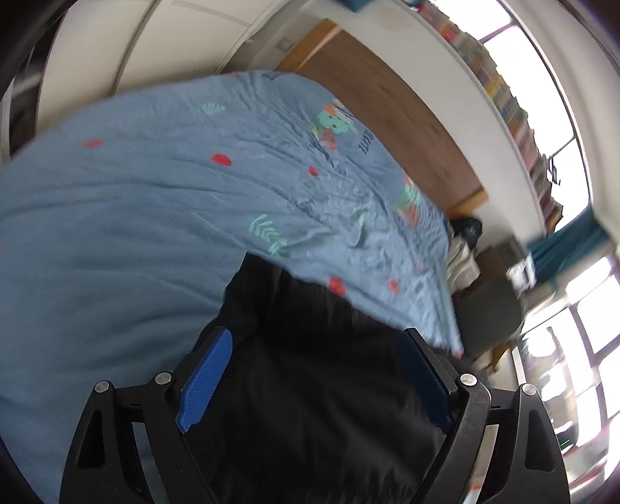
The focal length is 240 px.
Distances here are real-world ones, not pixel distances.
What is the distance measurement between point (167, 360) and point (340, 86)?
1.528 metres

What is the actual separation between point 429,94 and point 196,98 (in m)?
1.319

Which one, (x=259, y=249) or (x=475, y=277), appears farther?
(x=475, y=277)

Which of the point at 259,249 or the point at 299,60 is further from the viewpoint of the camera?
the point at 299,60

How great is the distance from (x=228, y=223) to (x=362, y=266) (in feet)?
1.156

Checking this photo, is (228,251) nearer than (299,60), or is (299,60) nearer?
(228,251)

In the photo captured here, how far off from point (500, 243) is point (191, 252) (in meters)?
2.188

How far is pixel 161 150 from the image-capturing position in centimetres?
33.9

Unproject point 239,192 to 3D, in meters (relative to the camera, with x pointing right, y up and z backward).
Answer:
(-0.143, 0.137, -0.428)

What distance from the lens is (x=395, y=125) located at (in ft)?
4.025

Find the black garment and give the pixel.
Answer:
(318, 368)

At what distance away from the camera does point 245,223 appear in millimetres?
400

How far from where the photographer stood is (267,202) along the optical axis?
47.0cm

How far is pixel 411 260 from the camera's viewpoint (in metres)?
0.894

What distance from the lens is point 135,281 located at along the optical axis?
0.749 ft

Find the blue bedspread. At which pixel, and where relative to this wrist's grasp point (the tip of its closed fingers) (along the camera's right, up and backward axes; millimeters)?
[116,217], offset (-270, 98, -108)

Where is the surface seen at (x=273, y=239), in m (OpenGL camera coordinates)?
(-0.074, 0.044, -0.429)

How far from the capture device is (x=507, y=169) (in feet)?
3.916

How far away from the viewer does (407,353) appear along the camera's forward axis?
10.5 centimetres
